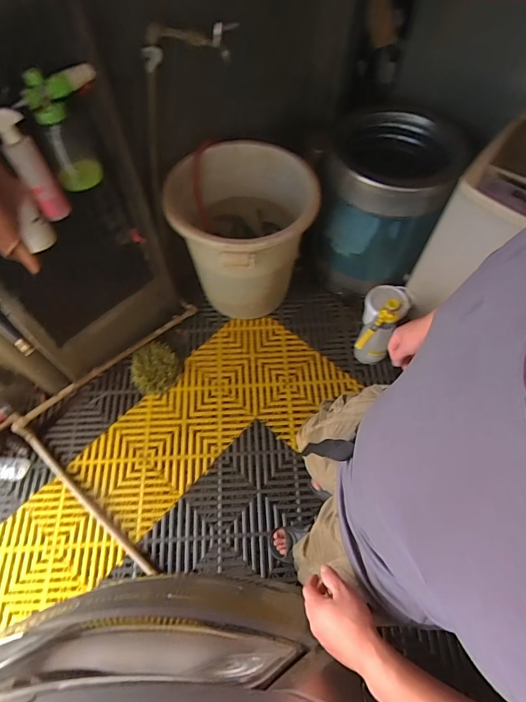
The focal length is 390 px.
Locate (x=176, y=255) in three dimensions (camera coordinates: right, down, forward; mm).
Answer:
(-360, -395, 1625)

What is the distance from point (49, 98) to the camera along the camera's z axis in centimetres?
87.6

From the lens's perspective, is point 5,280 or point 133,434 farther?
point 133,434

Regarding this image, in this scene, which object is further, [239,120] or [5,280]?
[239,120]

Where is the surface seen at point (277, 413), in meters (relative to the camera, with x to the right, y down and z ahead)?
(0.059, 0.246, 1.554)

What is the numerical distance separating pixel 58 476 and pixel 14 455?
192mm

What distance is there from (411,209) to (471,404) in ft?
4.174

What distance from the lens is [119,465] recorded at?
144.9 centimetres

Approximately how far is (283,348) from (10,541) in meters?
1.215

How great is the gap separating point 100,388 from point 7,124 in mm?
1015

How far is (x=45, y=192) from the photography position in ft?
3.026

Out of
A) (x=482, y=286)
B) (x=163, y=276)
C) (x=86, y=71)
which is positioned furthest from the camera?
(x=163, y=276)

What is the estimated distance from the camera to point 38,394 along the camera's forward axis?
159.6 centimetres

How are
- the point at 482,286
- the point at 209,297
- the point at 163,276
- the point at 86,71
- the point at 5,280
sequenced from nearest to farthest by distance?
the point at 482,286
the point at 86,71
the point at 5,280
the point at 163,276
the point at 209,297

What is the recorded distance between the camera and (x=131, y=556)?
1299 mm

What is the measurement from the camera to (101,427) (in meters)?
1.528

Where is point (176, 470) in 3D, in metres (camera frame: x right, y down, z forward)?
(-0.321, 0.441, 1.449)

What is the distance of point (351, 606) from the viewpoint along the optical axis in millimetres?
480

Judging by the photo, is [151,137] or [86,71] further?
[151,137]

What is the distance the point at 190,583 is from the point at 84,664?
197 mm

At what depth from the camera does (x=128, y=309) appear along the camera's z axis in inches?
61.23

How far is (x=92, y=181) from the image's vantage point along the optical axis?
998 millimetres

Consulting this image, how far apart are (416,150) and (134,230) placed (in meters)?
1.132
